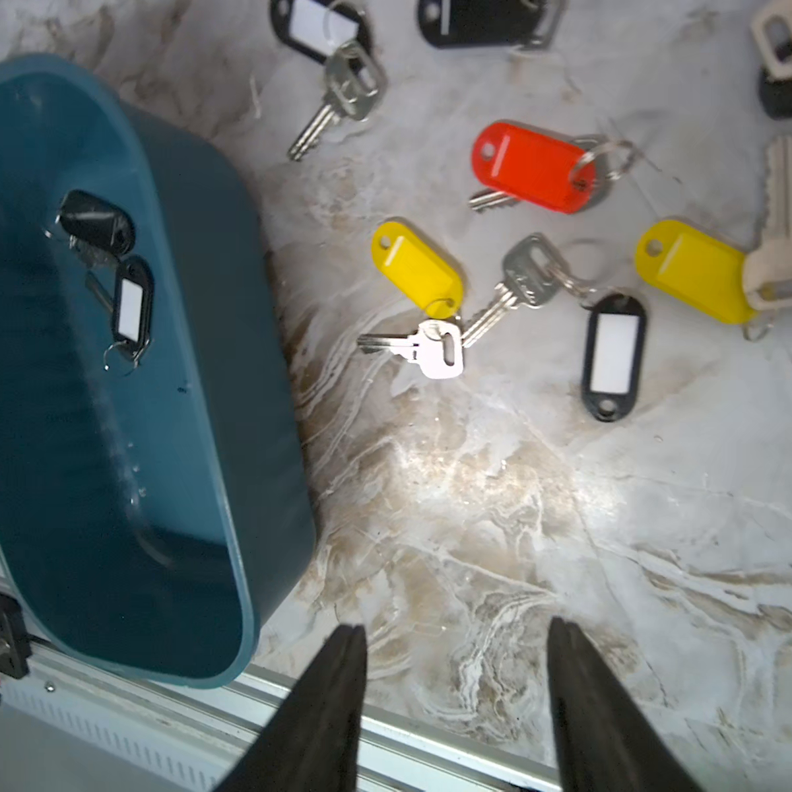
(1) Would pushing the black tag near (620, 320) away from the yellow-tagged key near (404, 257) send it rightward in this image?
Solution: Yes.
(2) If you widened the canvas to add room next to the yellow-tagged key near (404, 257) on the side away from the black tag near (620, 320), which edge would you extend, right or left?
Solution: Left.
